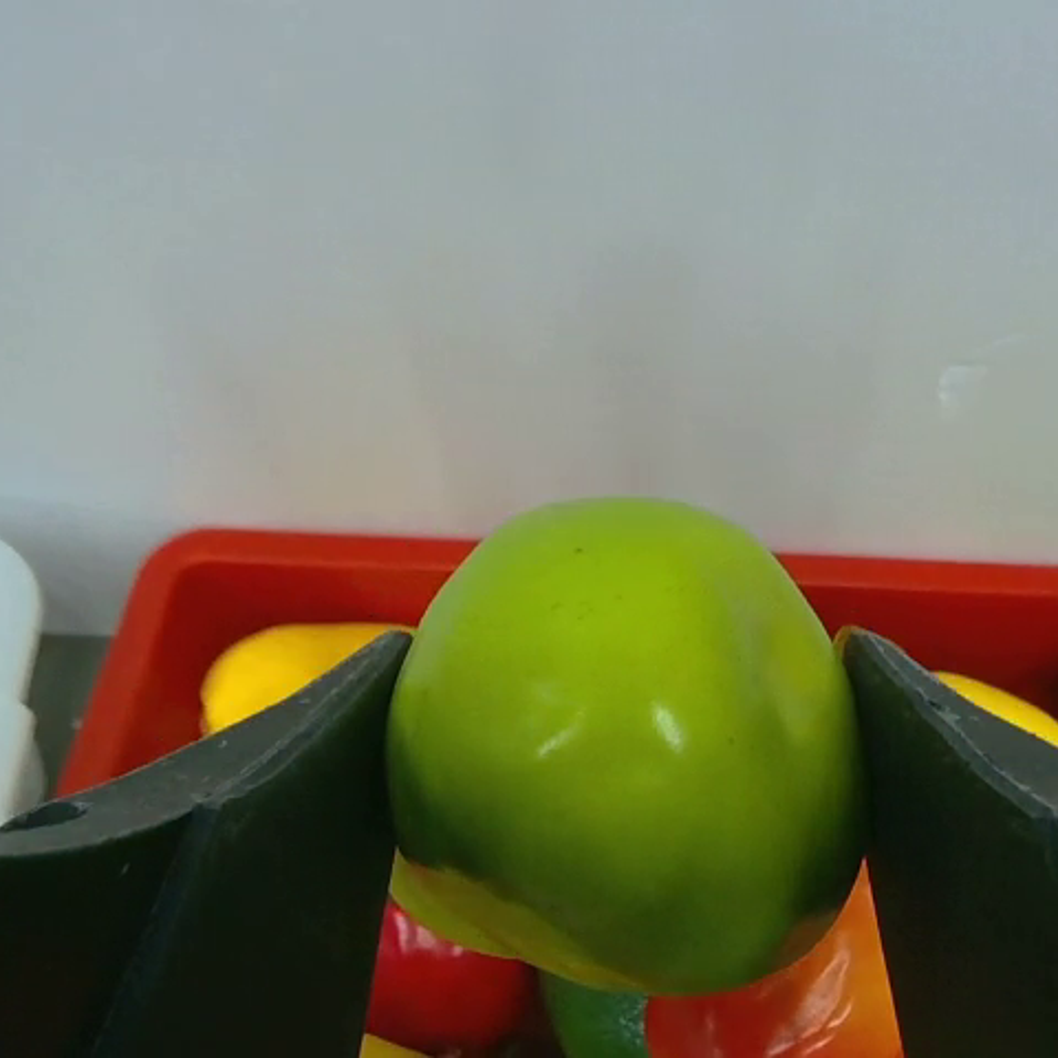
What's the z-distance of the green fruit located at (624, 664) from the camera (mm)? 106 mm
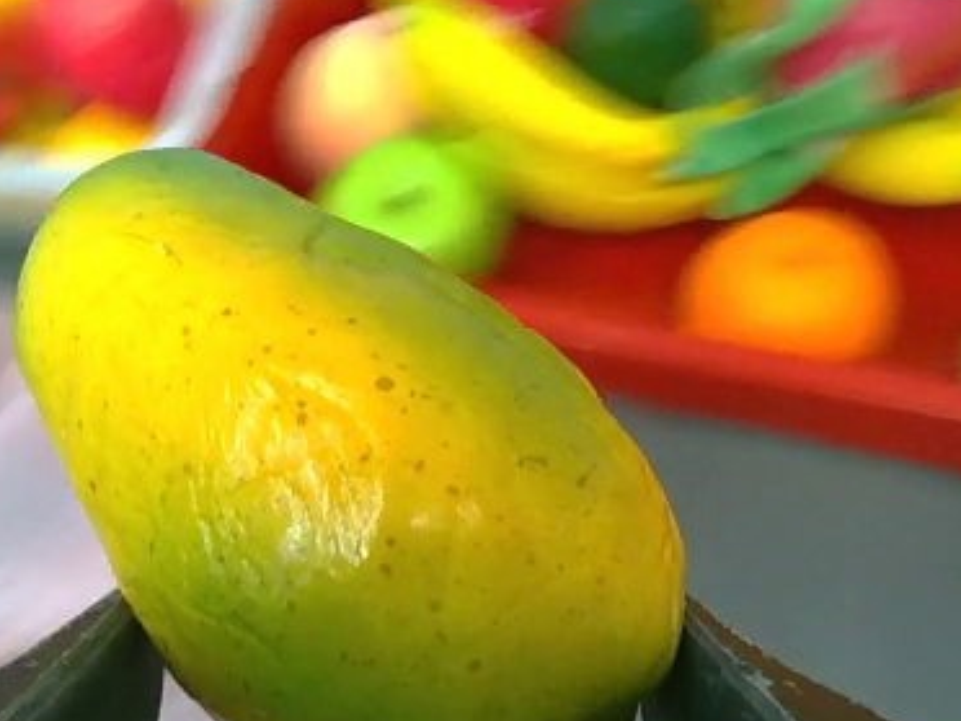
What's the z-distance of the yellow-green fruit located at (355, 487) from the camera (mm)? 99 mm
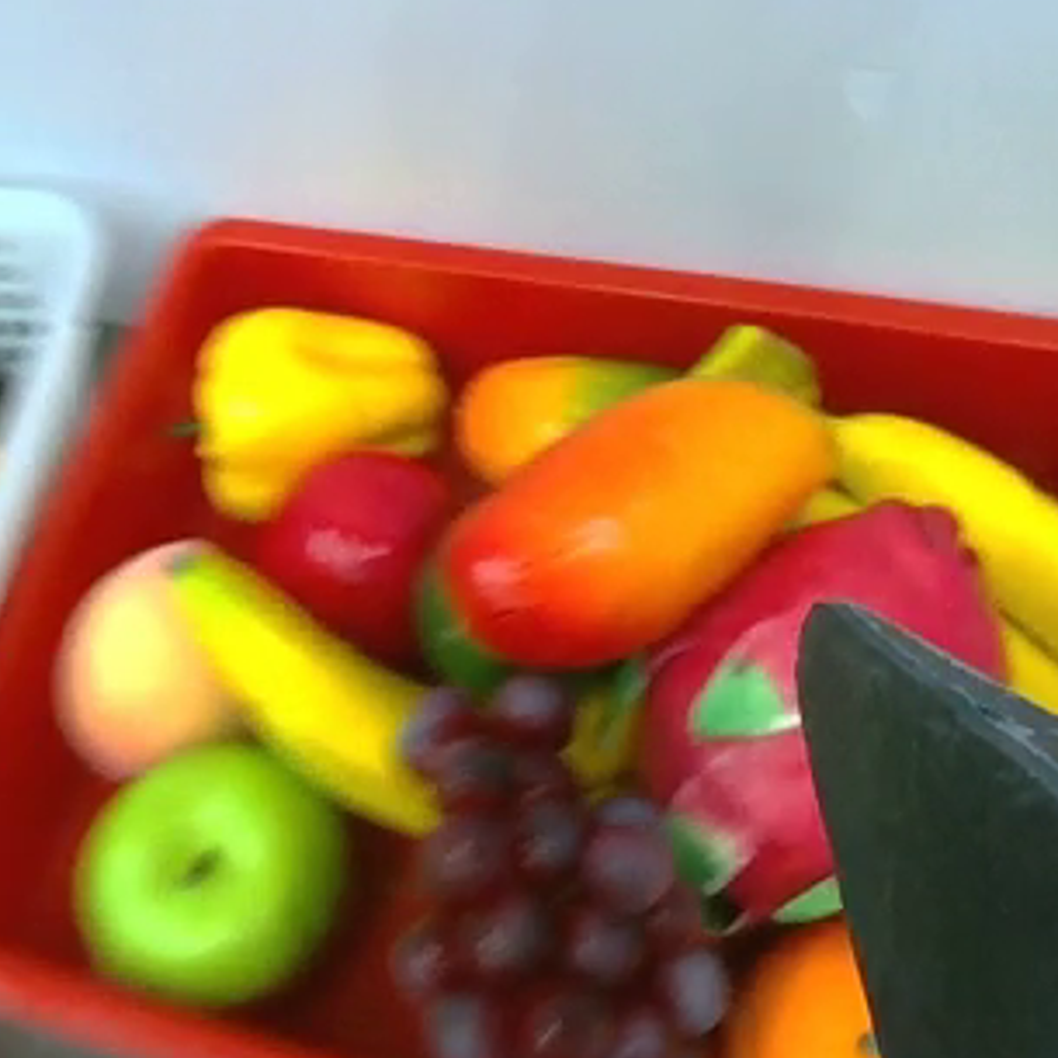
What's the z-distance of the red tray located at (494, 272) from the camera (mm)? 490 mm
